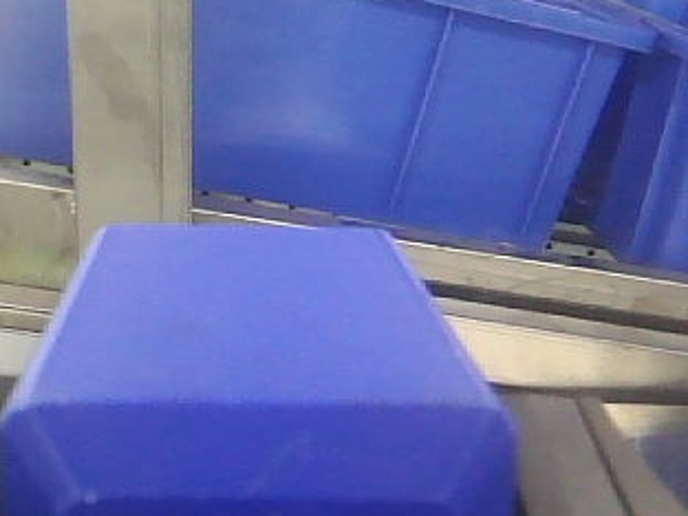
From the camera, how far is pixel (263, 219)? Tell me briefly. Along the camera's viewing axis, pixel (263, 219) is 66.6 cm out.
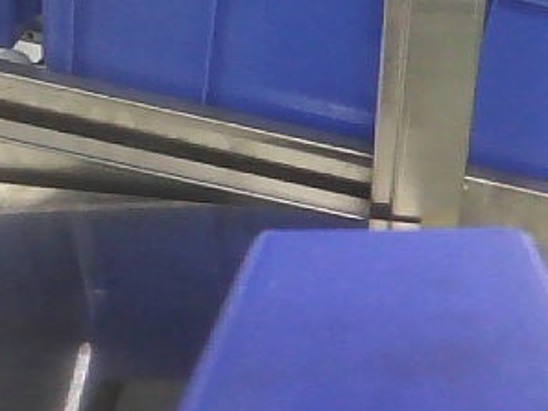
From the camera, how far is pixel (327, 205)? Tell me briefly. Along the camera's viewing axis, pixel (327, 205) is 64.7 cm out.
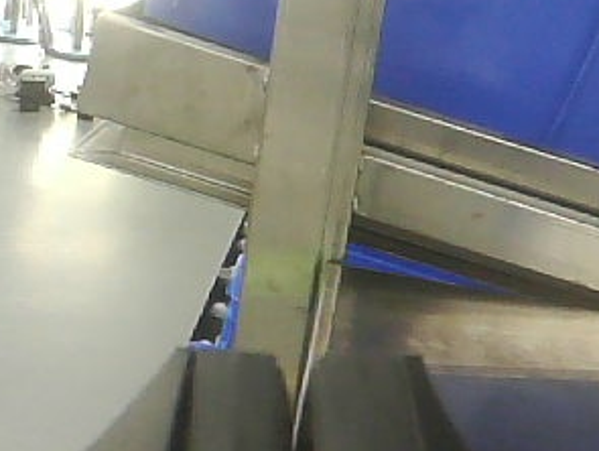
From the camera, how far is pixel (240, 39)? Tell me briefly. Along the camera's viewing axis, pixel (240, 39) is 67.8 cm out.
